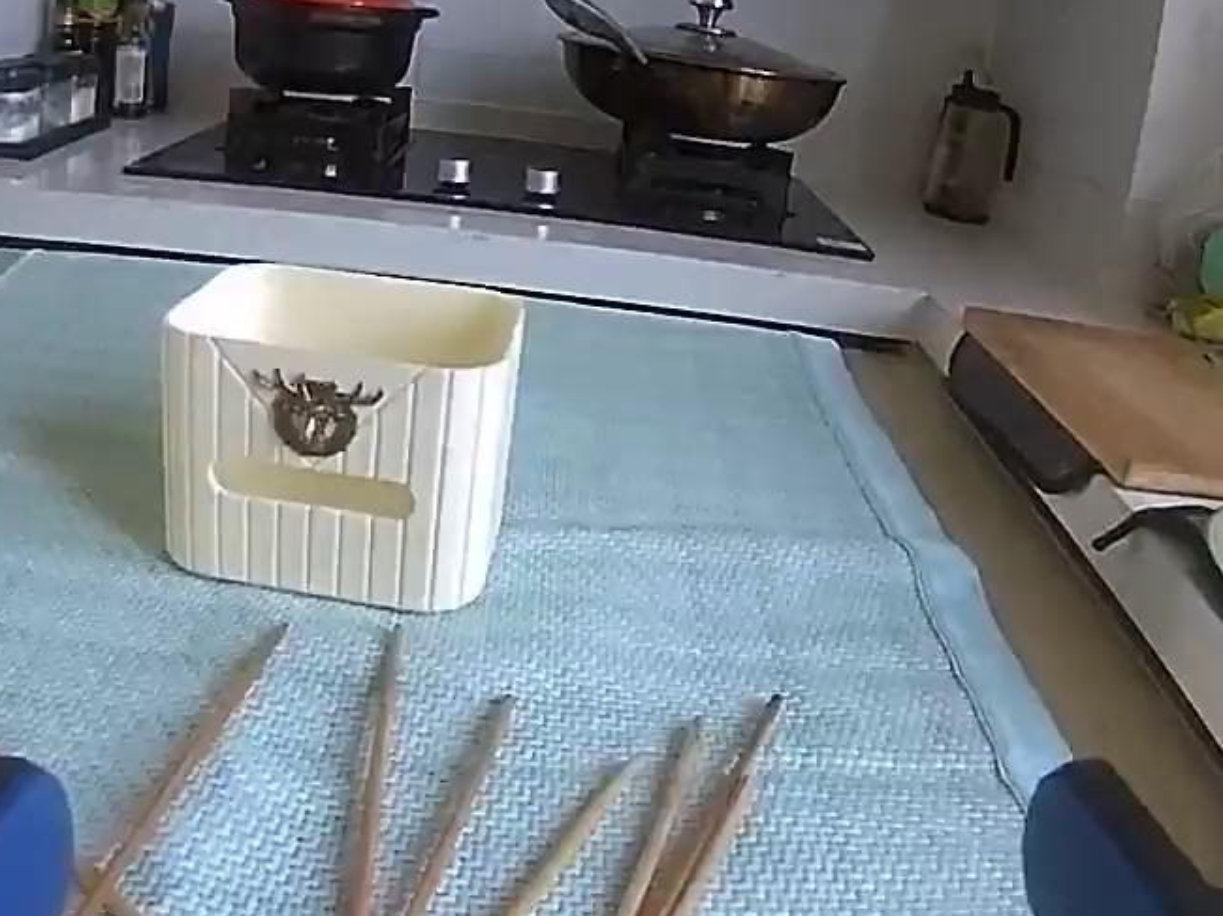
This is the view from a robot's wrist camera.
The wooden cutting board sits 72.4 cm from the camera.
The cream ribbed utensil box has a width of 16.4 cm.
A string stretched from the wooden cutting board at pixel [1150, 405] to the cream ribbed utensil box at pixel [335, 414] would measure 55.5 cm.
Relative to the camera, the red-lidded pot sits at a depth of 119.3 cm.
